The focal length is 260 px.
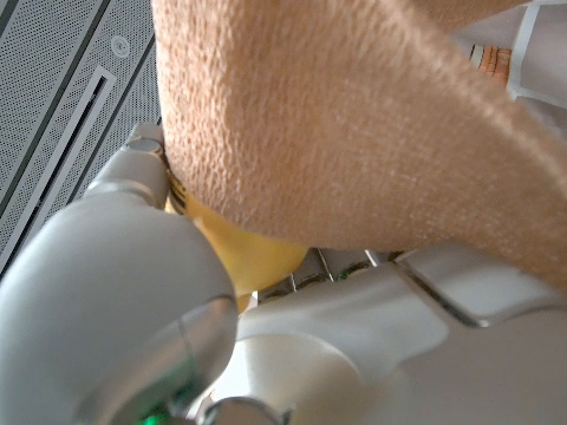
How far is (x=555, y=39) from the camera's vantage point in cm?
46.3

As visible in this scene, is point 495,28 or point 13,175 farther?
point 13,175

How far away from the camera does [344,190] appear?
73mm

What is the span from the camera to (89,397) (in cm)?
3.7

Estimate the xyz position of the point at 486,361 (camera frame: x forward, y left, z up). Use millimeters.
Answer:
(50, -38, -26)

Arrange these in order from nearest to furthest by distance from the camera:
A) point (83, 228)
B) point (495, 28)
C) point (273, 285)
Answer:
1. point (83, 228)
2. point (273, 285)
3. point (495, 28)

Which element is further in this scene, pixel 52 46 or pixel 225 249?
pixel 52 46

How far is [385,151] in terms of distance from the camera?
67 millimetres

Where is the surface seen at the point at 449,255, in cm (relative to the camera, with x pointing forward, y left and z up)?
(6.5, -4.0, -1.0)

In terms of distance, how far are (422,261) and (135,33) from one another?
1.387m

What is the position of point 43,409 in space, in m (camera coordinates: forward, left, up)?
(0.036, 0.035, -0.026)

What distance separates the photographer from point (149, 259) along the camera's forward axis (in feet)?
0.161

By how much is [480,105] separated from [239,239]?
7.0cm

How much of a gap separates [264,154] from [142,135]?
52 millimetres

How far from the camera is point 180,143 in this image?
8.0 centimetres

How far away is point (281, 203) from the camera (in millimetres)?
78

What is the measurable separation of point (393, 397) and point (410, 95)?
0.191 ft

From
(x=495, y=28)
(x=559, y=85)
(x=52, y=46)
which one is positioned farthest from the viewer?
(x=52, y=46)

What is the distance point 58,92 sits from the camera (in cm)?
96.6

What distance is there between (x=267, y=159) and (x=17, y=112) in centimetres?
128.8

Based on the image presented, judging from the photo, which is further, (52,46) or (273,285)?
(52,46)

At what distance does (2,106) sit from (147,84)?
50.9 cm

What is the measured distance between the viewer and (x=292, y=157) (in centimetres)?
7.2
